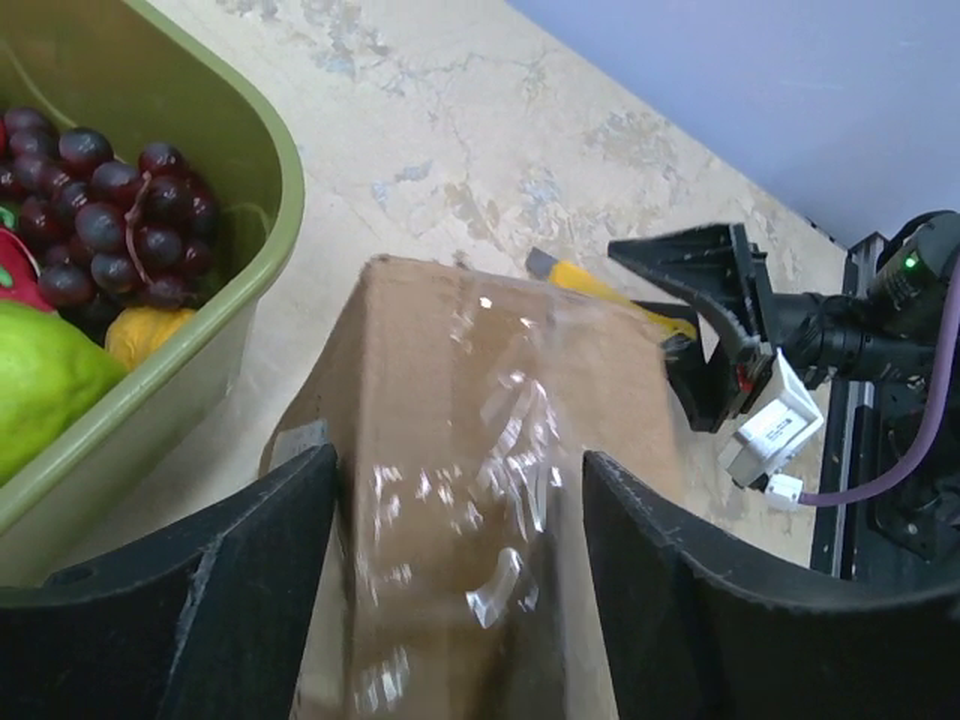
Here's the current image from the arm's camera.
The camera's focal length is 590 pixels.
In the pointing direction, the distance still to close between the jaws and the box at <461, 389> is 0.7 in.
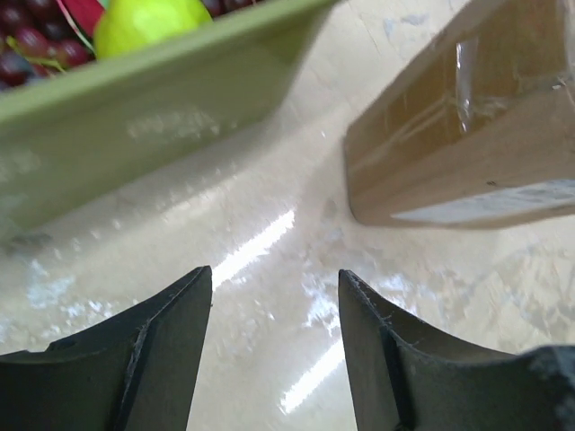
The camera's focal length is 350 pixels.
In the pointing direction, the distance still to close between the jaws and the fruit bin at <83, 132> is 2.6 in.
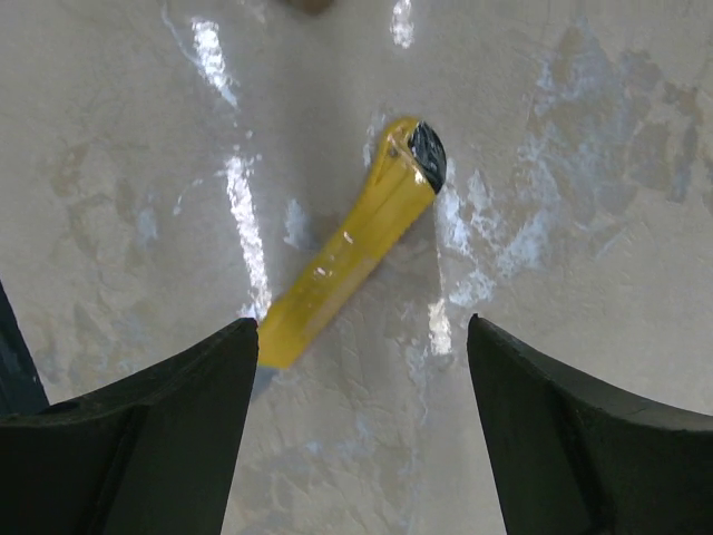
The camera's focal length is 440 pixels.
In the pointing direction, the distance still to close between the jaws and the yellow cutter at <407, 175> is 2.4 in.
